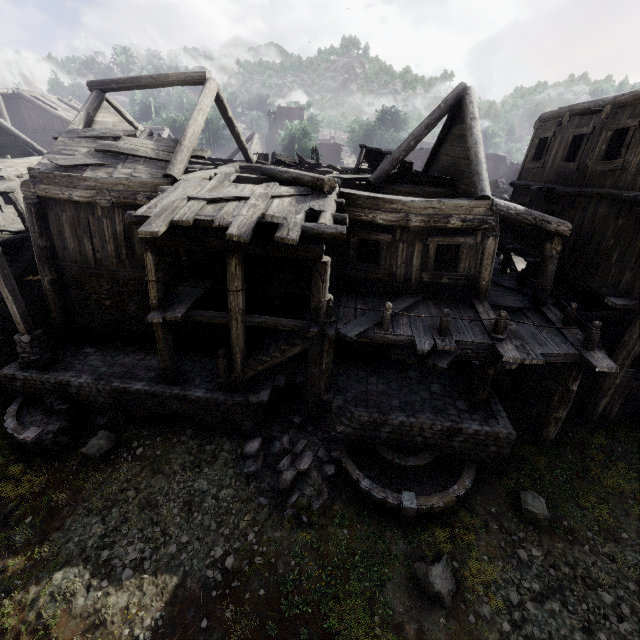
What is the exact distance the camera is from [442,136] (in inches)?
529

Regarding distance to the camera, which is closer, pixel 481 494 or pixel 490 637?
pixel 490 637

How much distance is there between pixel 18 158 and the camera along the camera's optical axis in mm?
16938

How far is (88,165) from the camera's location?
1009cm

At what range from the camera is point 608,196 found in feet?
34.2

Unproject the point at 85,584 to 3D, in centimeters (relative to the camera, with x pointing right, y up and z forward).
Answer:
(-527, -595, 720)

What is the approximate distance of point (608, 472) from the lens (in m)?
9.13

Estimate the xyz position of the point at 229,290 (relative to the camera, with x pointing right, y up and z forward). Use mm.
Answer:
(-2397, 781, 8477)

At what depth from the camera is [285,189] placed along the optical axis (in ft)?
29.7

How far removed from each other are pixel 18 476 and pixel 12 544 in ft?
6.34

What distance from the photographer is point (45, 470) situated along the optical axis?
9148 millimetres

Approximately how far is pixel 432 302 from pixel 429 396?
9.76 feet

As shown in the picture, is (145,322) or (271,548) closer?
(271,548)

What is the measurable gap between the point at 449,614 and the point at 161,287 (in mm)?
10351

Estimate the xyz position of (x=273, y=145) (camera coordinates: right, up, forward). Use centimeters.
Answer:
(-717, 2692, 4938)

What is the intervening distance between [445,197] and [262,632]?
13112 mm

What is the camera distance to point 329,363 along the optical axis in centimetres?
930

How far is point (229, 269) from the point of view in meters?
8.28

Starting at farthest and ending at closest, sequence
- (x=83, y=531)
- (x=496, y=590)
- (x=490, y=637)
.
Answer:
(x=83, y=531) > (x=496, y=590) > (x=490, y=637)

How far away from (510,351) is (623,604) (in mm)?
5864

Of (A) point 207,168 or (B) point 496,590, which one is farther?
(A) point 207,168

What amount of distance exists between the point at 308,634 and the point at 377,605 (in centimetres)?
156

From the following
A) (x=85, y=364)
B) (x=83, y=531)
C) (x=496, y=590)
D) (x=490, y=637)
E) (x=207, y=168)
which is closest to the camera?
(x=490, y=637)
